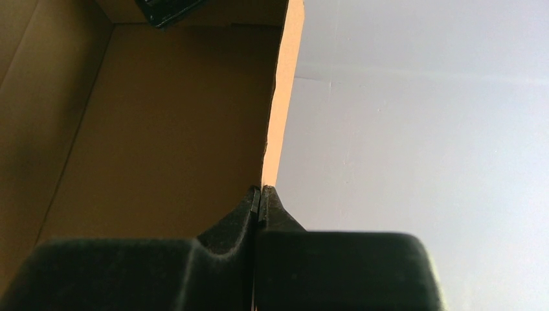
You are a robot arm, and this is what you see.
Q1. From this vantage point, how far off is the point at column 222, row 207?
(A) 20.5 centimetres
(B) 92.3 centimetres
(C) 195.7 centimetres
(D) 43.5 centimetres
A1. A

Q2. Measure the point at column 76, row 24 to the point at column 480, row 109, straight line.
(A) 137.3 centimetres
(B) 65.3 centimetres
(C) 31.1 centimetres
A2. B

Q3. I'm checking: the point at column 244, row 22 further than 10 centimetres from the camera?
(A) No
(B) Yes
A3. B

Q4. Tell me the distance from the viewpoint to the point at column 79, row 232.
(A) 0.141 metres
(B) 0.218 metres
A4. B

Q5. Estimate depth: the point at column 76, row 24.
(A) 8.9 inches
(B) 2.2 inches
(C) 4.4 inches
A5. A

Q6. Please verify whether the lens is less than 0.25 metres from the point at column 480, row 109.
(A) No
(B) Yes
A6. A

